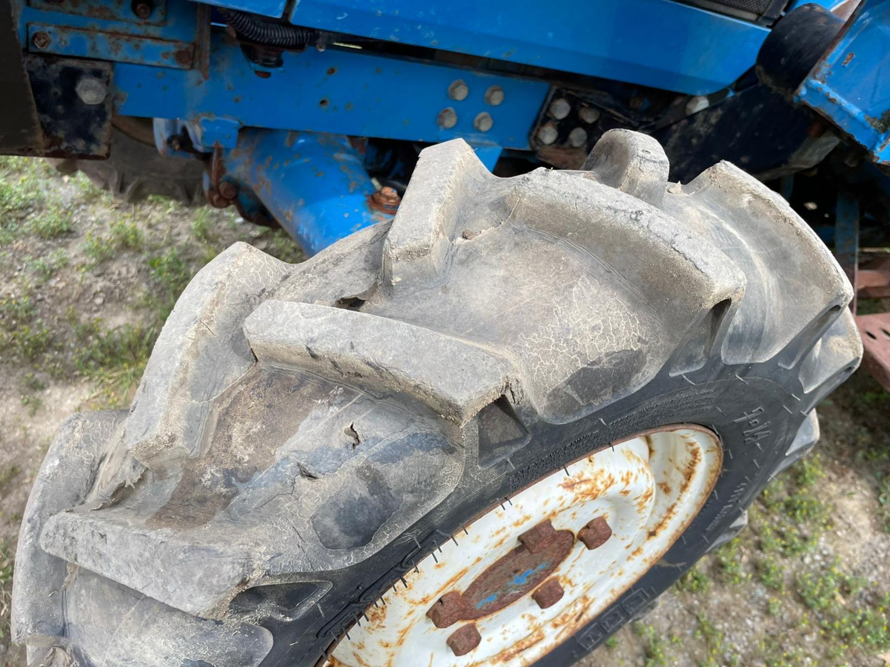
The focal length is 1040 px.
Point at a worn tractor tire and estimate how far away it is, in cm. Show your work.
Pixel: (141, 166)
Edge pixels: (52, 159), (201, 182)
Span in the image = √((201 − 52)² + (182 − 159)²) = 151 px
Real span ≈ 21.4 cm
Distance = focal length × real span ÷ span in the image = 1040 × 21.4 ÷ 151 = 147.4 cm
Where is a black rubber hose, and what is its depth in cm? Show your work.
Pixel: (267, 30)
Edge pixels: (220, 13), (309, 42)
Span in the image = √((309 − 220)² + (42 − 13)²) = 94 px
Real span ≈ 9.8 cm
Distance = focal length × real span ÷ span in the image = 1040 × 9.8 ÷ 94 = 108.4 cm
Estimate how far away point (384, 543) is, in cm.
87.5
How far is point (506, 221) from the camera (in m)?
0.938
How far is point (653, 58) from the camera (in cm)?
126.8
